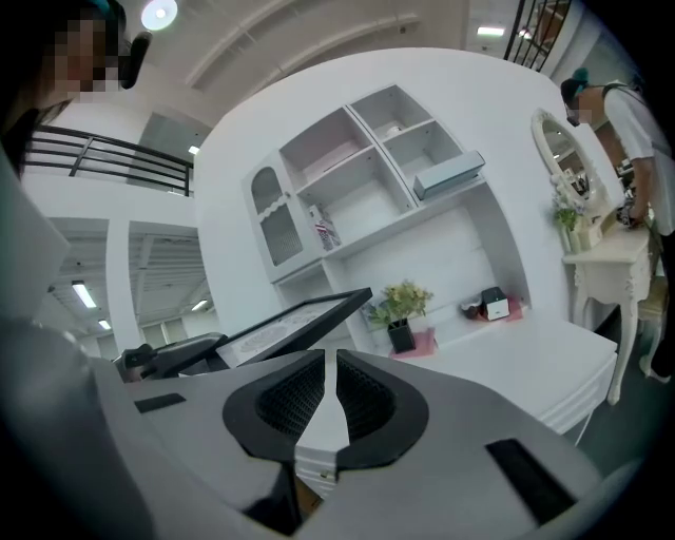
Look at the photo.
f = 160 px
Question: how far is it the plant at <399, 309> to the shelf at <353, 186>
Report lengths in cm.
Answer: 67.4

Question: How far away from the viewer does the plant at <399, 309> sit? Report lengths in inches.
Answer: 28.1

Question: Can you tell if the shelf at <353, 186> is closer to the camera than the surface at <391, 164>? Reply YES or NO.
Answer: NO.

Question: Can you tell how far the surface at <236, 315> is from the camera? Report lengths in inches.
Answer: 50.2

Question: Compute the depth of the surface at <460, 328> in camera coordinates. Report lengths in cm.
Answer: 55.2

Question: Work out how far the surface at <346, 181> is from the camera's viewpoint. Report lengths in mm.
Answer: 742

